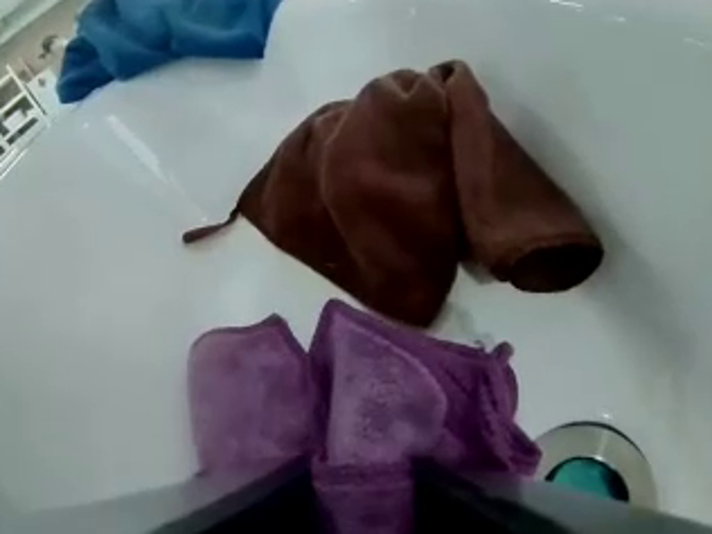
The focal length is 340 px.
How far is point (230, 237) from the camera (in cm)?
19.2
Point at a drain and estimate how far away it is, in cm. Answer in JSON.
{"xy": [600, 458], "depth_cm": 11.5}
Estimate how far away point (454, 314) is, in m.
0.149
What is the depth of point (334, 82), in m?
0.184
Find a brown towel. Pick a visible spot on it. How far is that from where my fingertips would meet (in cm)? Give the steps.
Where the fingertips would meet: pixel (341, 456), depth ≈ 10.7 cm
Brown towel: pixel (413, 199), depth ≈ 14.5 cm
Ahead = object depth − fingertip depth = 14.5 − 10.7 = 3.8 cm
Right of the fingertips ≈ 2.9 cm
Down from the fingertips ≈ -9.6 cm
Straight-line distance = √(ahead² + right² + down²) = √(3.8² + 2.9² + (-9.6)²) = 10.7 cm
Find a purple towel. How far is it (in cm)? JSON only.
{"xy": [366, 399], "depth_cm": 9.9}
